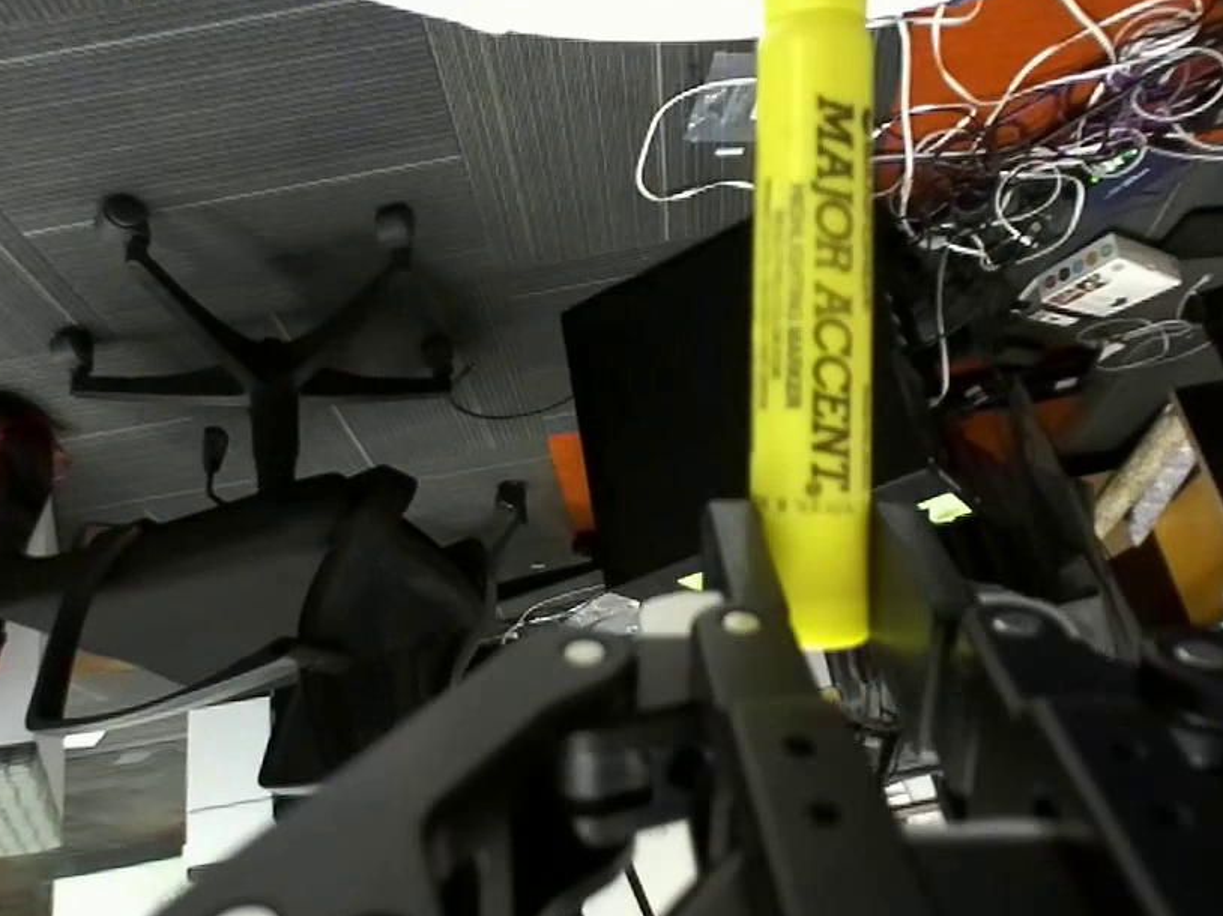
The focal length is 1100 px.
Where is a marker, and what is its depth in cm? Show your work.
Position in the image: (815, 257)
Opposite edges: (753, 281), (873, 282)
Span in pixels = √((873 - 753)² + (282 - 281)²) = 120 px
Real span ≈ 1.8 cm
Distance = focal length × real span / span in pixels = 1100 × 1.8 / 120 = 16.5 cm
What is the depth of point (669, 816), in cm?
12.5
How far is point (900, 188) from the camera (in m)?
1.75
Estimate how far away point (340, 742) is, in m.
1.35
